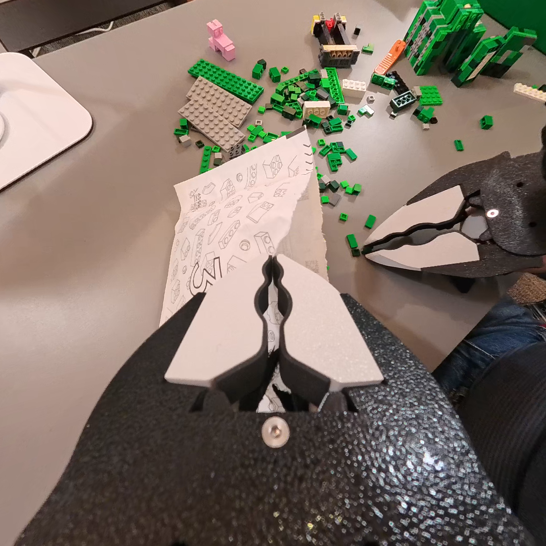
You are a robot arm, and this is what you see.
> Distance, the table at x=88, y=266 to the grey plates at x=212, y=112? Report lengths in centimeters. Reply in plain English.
The distance separating the table at x=88, y=266 and the grey plates at x=212, y=112 is roughly 22.5 cm.
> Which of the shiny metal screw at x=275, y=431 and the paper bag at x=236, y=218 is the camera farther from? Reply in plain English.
Of the shiny metal screw at x=275, y=431 and the paper bag at x=236, y=218, the more remote from the camera is the paper bag.
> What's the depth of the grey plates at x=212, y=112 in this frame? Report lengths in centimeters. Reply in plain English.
The distance between the lens and the grey plates at x=212, y=112 is 28.1 cm.
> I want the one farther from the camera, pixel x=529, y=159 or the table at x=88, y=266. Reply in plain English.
Comparing how far pixel x=529, y=159 and the table at x=88, y=266 are from the camera, the farther is the table at x=88, y=266.
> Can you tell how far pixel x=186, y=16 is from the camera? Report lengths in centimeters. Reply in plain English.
Looking through the camera, pixel x=186, y=16 is about 33.2 cm away.
